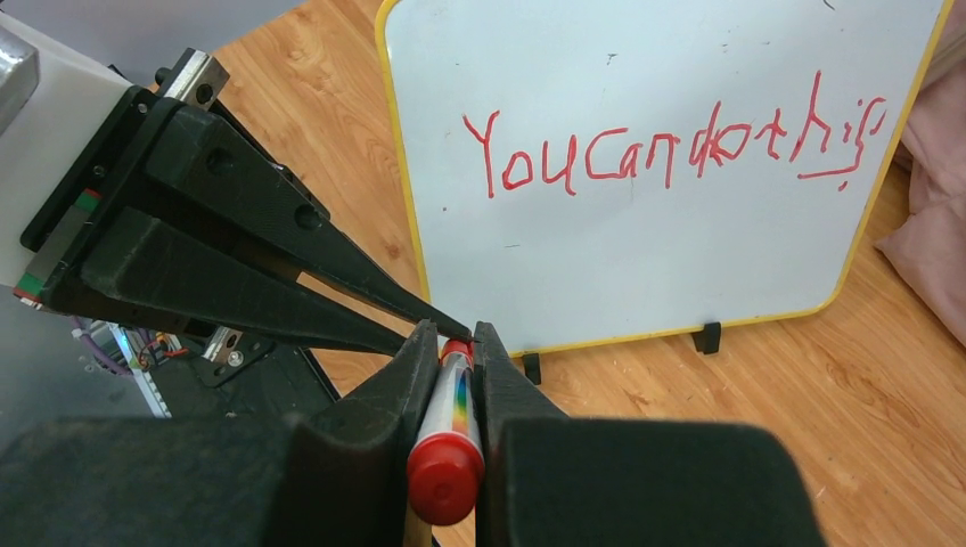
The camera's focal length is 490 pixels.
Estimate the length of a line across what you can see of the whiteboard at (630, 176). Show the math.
Actual size ≈ 34.7 cm
Edge pixels: (403, 176), (883, 176)
Apparent size = 883 - 403 = 480 px
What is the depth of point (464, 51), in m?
0.283
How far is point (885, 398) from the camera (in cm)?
42.2
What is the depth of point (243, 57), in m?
0.570
